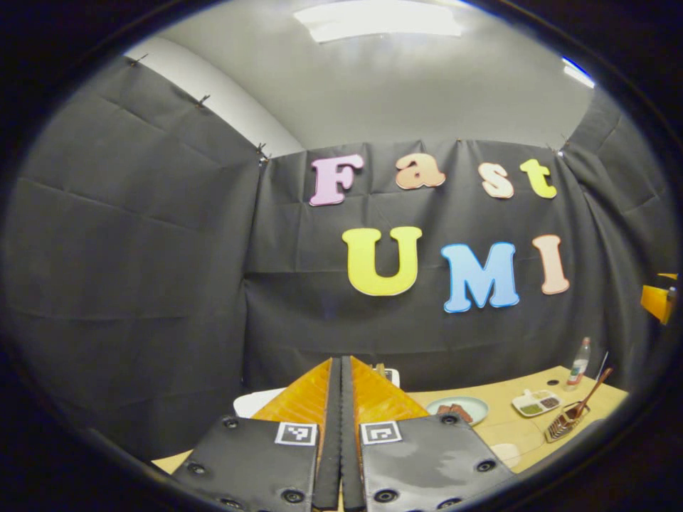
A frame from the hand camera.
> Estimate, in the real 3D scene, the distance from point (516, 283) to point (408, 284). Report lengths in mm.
496 mm
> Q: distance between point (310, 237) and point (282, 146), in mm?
2309 mm
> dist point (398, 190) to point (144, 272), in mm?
1178 mm
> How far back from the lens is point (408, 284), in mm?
900 mm
